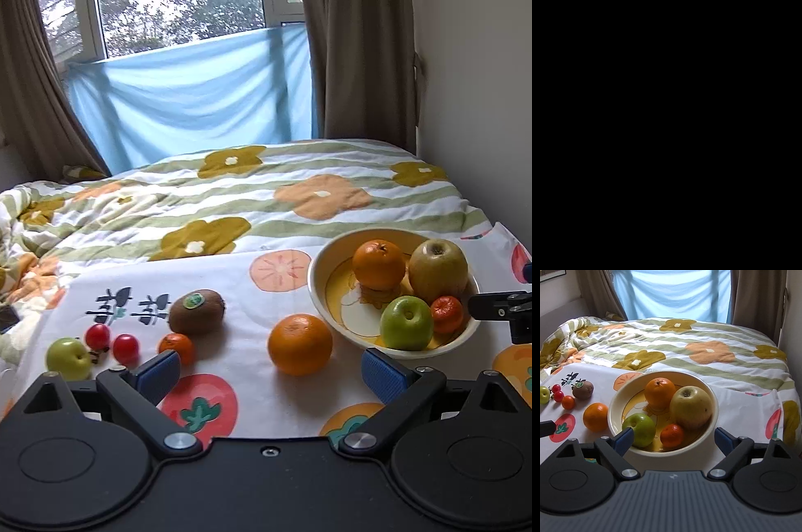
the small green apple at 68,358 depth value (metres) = 0.258
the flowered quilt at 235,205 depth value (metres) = 0.881
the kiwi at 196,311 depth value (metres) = 0.304
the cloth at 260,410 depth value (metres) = 0.247
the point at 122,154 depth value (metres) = 1.521
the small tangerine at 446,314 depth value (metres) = 0.256
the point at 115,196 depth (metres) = 1.061
